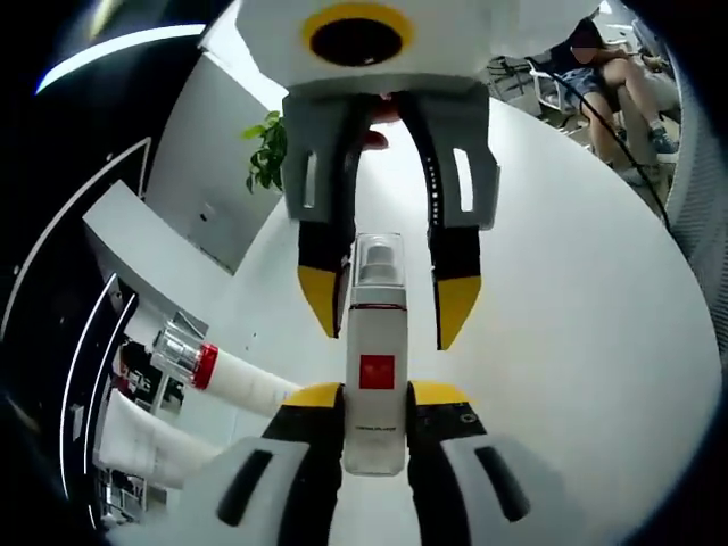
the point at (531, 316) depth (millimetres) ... 136
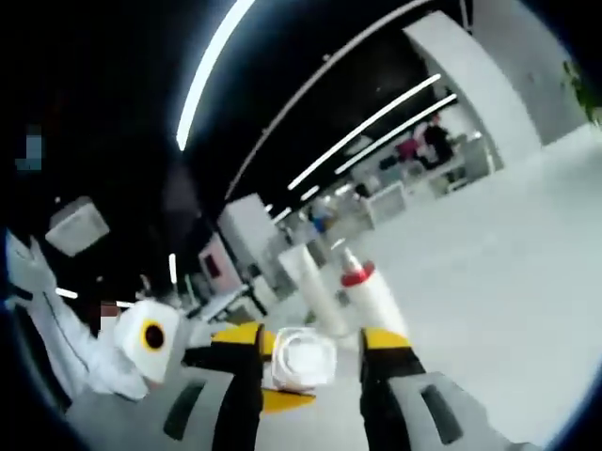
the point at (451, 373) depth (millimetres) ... 129
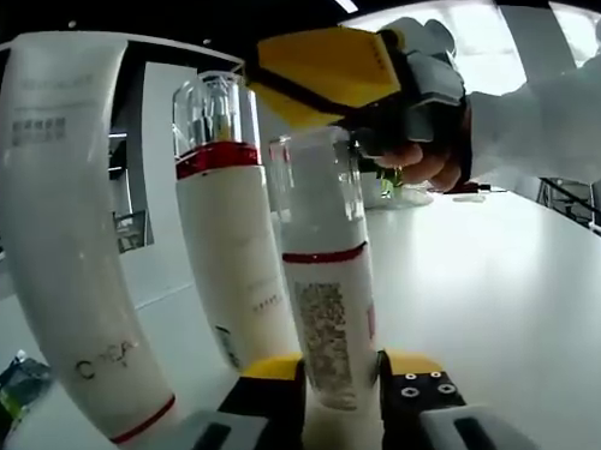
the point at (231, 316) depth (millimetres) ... 115
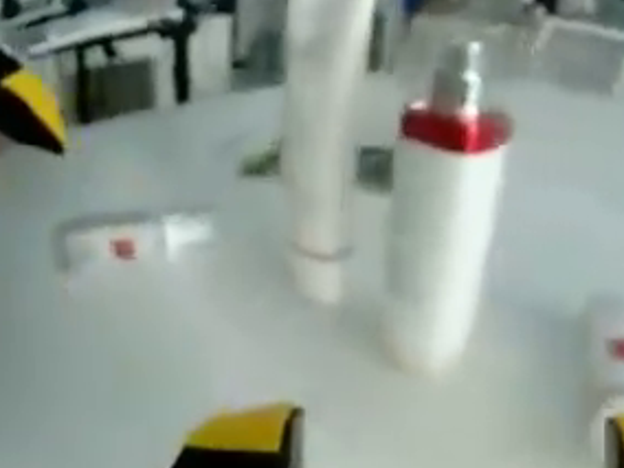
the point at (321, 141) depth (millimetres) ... 231
